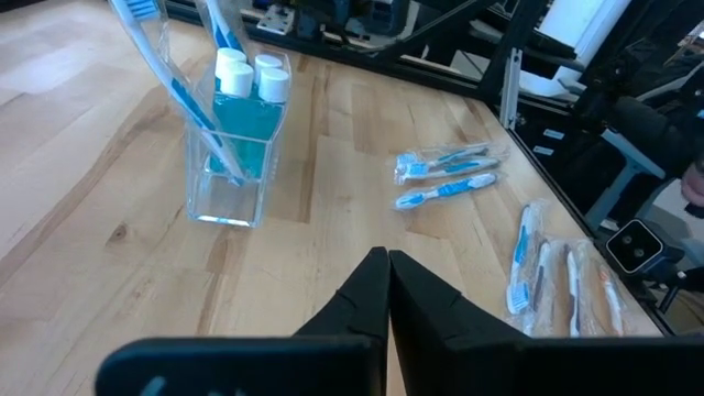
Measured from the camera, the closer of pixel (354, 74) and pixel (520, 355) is pixel (520, 355).
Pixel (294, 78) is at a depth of 53.5 centimeters.
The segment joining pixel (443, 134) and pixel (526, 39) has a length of 28.4 centimeters.
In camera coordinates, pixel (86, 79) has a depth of 37.8 centimeters.
